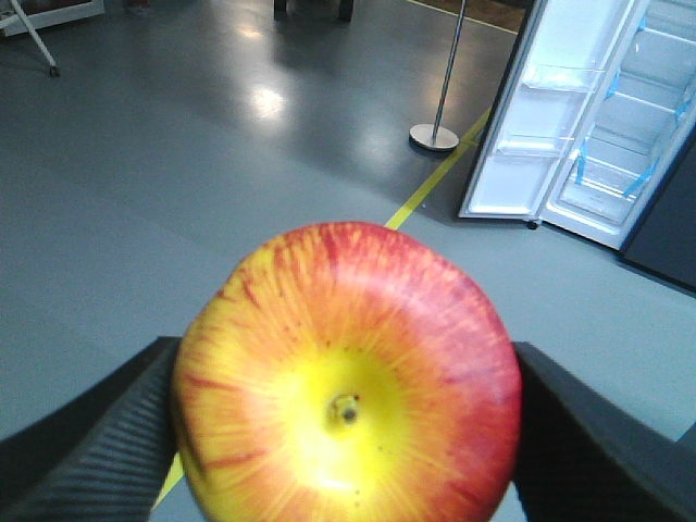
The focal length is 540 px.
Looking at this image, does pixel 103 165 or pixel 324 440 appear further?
pixel 103 165

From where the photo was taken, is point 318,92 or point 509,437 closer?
point 509,437

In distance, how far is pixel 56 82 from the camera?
280.0cm

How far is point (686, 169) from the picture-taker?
1.966m

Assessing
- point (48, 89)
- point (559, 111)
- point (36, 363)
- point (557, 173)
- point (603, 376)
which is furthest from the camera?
point (48, 89)

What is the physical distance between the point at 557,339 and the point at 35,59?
300.3 centimetres

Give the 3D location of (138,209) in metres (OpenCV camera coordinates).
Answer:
(-0.807, -0.133, 2.089)

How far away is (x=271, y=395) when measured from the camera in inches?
3.91

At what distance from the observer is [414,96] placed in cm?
337.4

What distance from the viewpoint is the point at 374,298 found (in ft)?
0.342

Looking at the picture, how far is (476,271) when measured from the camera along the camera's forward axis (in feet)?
6.870

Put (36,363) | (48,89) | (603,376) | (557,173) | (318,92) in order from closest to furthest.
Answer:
(36,363)
(603,376)
(557,173)
(48,89)
(318,92)

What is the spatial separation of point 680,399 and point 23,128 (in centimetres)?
279.5

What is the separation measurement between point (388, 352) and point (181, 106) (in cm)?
293.2

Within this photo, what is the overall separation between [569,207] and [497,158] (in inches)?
20.35

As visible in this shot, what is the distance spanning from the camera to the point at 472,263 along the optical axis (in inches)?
83.92

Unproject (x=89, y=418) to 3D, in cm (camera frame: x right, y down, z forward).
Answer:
(-4.0, 2.8, 8.5)

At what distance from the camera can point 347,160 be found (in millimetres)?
2623

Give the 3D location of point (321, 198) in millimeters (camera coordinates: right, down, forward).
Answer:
(-111, -197, 2332)

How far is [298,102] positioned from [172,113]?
0.703 m

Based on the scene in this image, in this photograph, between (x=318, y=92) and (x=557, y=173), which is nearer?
(x=557, y=173)

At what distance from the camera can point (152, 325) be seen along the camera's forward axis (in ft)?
5.435

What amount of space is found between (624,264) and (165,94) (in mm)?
2396
